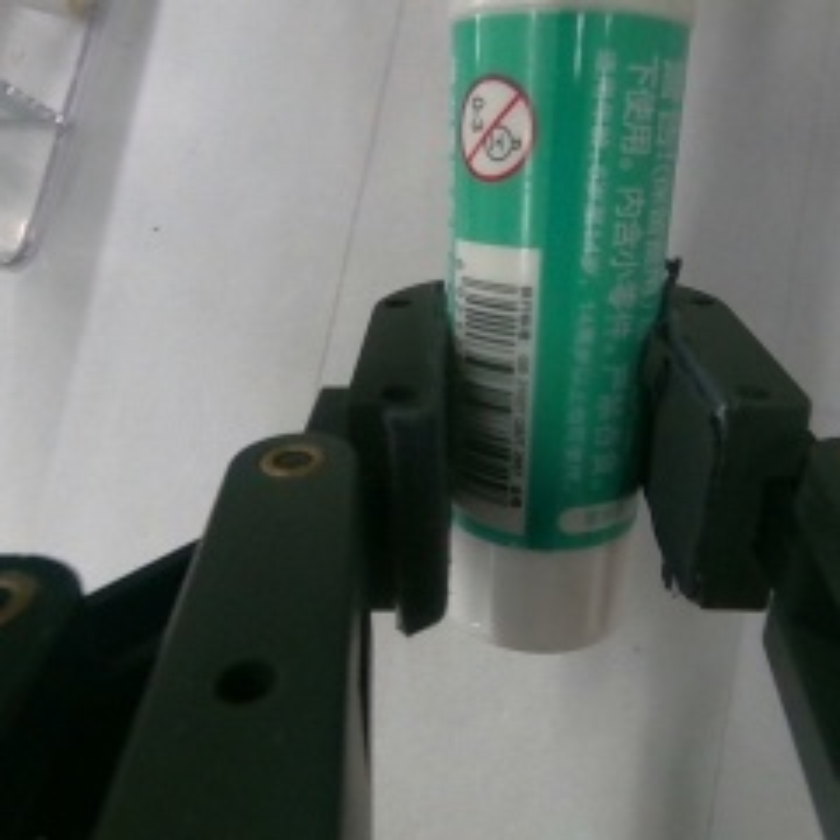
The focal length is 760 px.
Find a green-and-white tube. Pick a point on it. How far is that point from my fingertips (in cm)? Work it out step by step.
Where the fingertips would meet: at (523, 387), depth ≈ 10.8 cm
Green-and-white tube: at (568, 68), depth ≈ 7.0 cm
Forward = object depth - fingertip depth = 7.0 - 10.8 = -3.8 cm
Right of the fingertips ≈ 0.3 cm
Down from the fingertips ≈ -2.8 cm
Straight-line distance = sqrt(forward^2 + right^2 + down^2) = sqrt((-3.8)^2 + 0.3^2 + (-2.8)^2) = 4.7 cm
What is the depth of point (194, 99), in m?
0.194
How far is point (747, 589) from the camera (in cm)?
7.8
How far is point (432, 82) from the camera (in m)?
0.167
